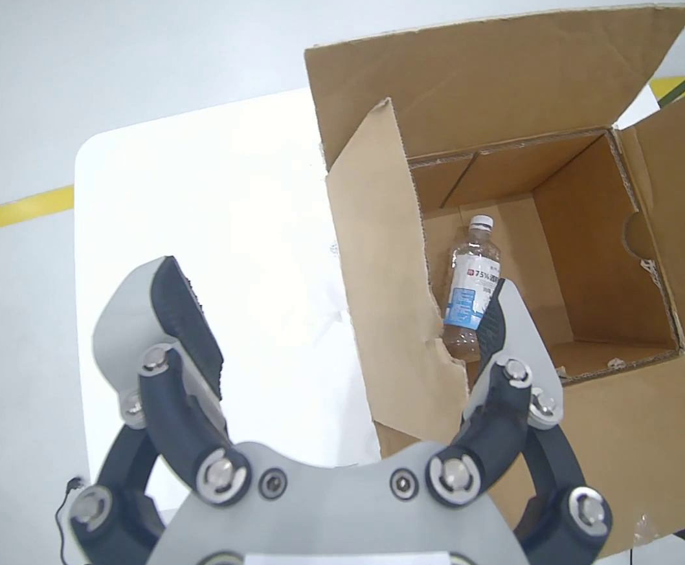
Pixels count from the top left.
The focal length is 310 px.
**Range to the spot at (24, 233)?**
~44.3 in

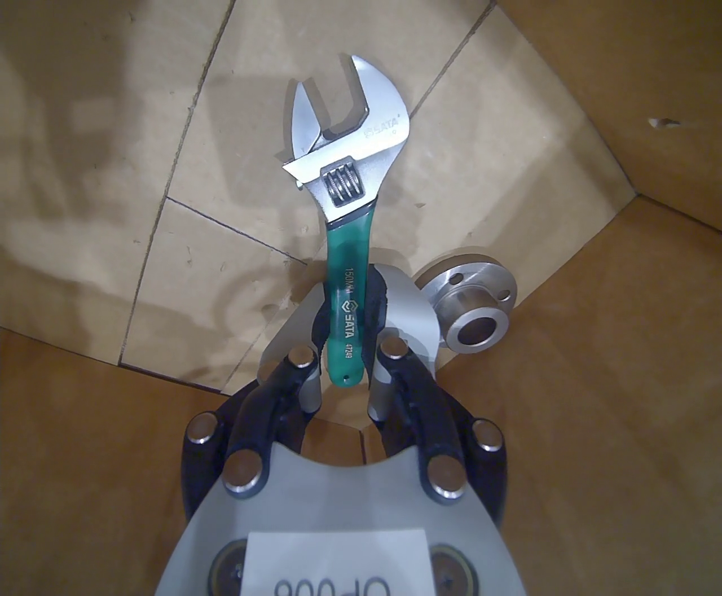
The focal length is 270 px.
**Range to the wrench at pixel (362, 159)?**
~3.6 in

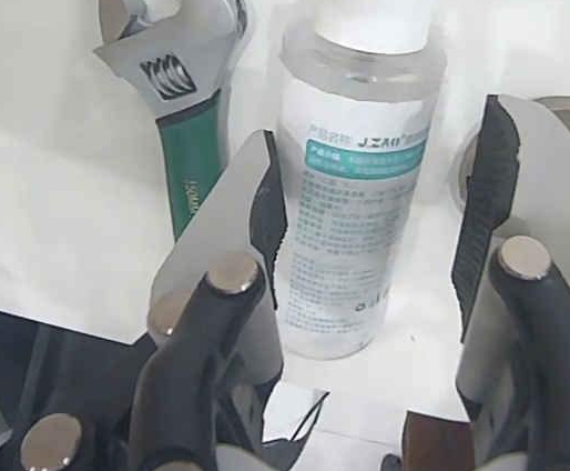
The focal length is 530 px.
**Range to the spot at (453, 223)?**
~6.7 in

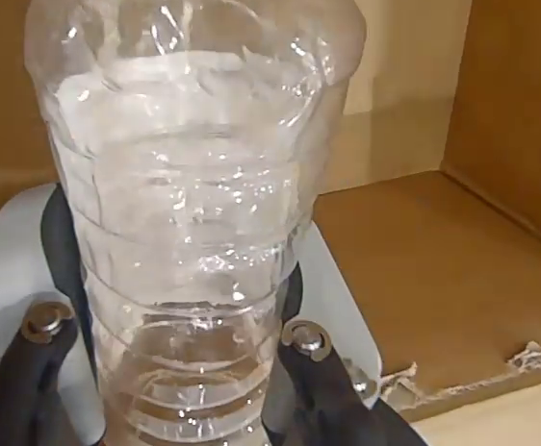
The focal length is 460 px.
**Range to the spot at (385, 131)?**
~11.8 in

